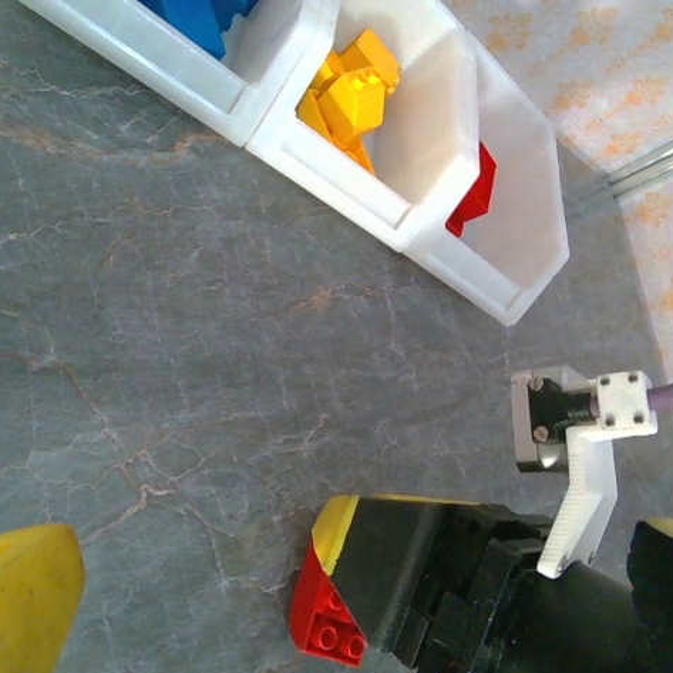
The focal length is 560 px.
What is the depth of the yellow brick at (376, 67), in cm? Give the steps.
Physical span ≈ 4.5 cm
Opposite edges: (352, 43), (396, 87)
Apparent span = sqrt((396 - 352)^2 + (87 - 43)^2) = 62 px
Distance = focal length * physical span / apparent span = 560 * 4.5 / 62 = 40.6 cm
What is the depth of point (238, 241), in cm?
30.7
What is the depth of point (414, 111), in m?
0.393
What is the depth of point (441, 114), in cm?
36.6
